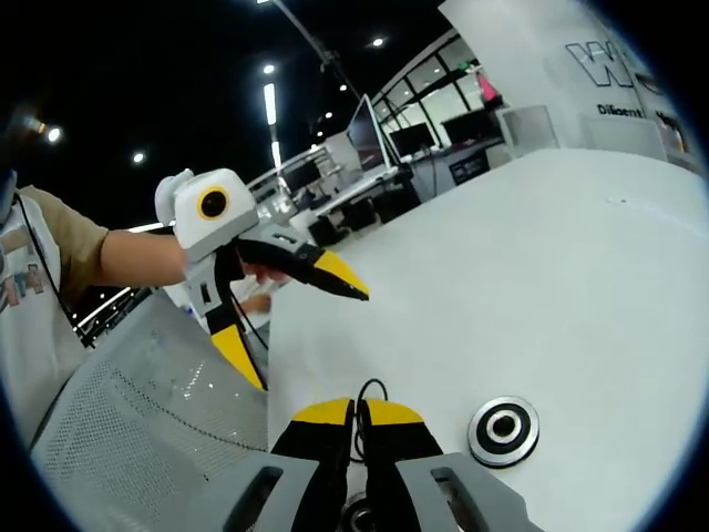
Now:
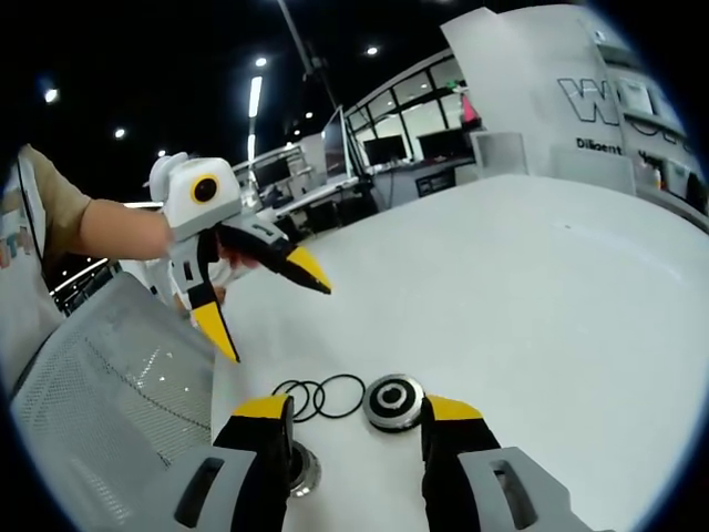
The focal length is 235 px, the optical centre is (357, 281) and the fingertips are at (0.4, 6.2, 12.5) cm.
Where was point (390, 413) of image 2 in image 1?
[497, 450]
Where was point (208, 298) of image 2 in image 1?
[229, 321]
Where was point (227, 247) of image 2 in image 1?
[250, 262]
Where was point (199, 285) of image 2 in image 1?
[218, 307]
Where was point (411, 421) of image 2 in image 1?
[523, 455]
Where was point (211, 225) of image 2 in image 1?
[227, 241]
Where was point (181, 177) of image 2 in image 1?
[185, 195]
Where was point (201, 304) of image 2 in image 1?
[220, 328]
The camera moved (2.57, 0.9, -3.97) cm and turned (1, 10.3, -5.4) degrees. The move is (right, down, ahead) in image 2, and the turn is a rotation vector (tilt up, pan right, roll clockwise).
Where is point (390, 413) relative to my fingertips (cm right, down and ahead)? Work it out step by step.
Same point in image 1: (497, 450)
Lens distortion: too large to triangulate
Estimated depth ≈ 13.1 cm
Right of the camera ≈ 2.1 cm
Down from the camera ≈ 8.4 cm
Offset = (right, down, depth) - fingertips = (2.1, 8.4, 13.1) - (0.4, 6.2, 12.5) = (1.7, 2.2, 0.6) cm
If I closed now, would that point be between the fingertips? no
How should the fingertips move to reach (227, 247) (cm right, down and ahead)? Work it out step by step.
Same point in image 1: (250, 262)
Lens distortion: too large to triangulate
Estimated depth ≈ 21.3 cm
Right of the camera ≈ -13.3 cm
Down from the camera ≈ -3.5 cm
Offset = (right, down, depth) - fingertips = (-13.3, -3.5, 21.3) - (0.4, 6.2, 12.5) = (-13.7, -9.7, 8.8) cm
If I closed now, would that point be between the fingertips? no
